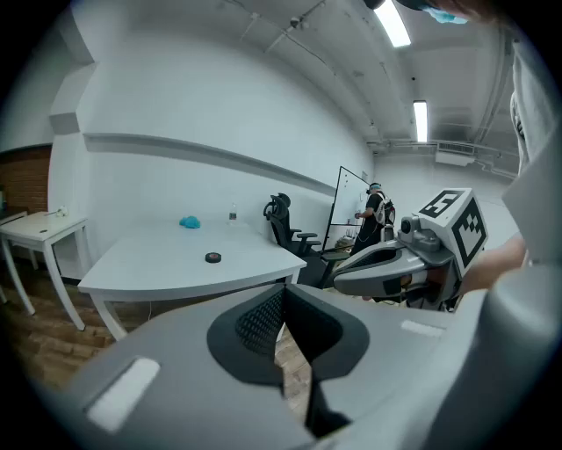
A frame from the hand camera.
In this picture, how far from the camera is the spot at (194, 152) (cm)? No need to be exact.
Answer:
109cm
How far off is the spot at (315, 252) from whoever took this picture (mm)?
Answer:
1705mm
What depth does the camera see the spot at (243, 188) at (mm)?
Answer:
1496mm
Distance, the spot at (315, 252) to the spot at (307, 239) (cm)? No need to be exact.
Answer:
61cm
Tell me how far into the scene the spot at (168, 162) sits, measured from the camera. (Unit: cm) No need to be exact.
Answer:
96cm
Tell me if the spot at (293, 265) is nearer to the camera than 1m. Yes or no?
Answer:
Yes
